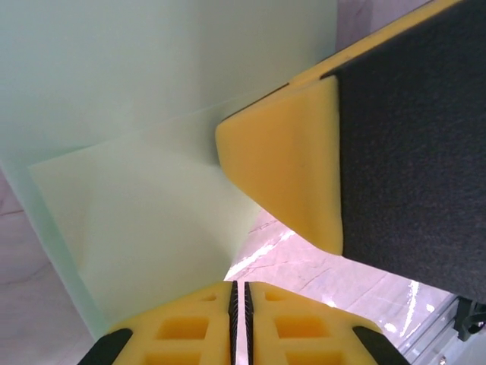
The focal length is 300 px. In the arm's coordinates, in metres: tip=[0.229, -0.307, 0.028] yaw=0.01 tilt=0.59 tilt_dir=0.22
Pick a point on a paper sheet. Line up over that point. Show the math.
Paper sheet: at (154, 223)
Going straight down, the gripper lands at: (222, 276)
Error right in the picture ≈ -0.021 m
Error up in the picture ≈ 0.026 m
Picture right, in the arm's axes = (cos(yaw), sin(yaw)) = (cos(0.01), sin(0.01)) = (1.000, 0.010)
Picture up, in the arm's axes = (-sin(yaw), cos(yaw)) = (-0.010, 1.000)
Move = error right × picture right + error up × picture up = -0.021 × (1.000, 0.010) + 0.026 × (-0.010, 1.000) = (-0.021, 0.026) m
Goal = tip + move = (0.229, -0.307) + (-0.021, 0.026) = (0.208, -0.281) m
Length of the move = √((-0.021)² + 0.026²) = 0.033 m
Lined up already (within 0.02 m)? 0.033 ≥ 0.02, so no
